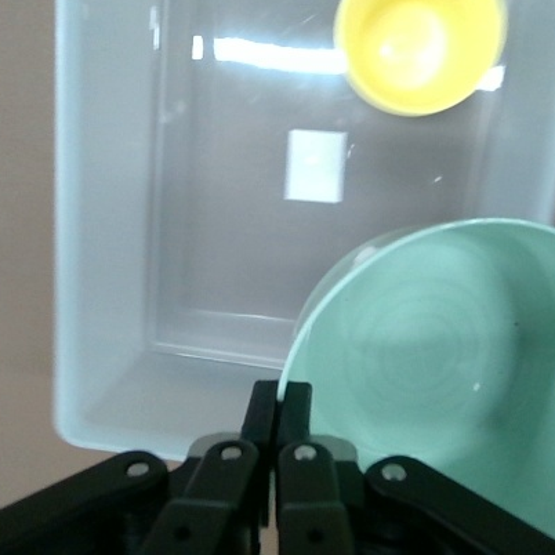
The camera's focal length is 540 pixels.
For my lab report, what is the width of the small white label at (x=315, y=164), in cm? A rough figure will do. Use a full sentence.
The small white label at (x=315, y=164) has a width of 4 cm.
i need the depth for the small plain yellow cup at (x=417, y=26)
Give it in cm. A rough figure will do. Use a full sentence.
The small plain yellow cup at (x=417, y=26) has a depth from the camera of 32 cm.
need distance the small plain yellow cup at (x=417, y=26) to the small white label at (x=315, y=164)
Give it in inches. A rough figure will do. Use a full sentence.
distance from the small plain yellow cup at (x=417, y=26) to the small white label at (x=315, y=164) is roughly 4 in
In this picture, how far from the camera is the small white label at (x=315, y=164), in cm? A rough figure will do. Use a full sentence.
The small white label at (x=315, y=164) sits 35 cm from the camera.
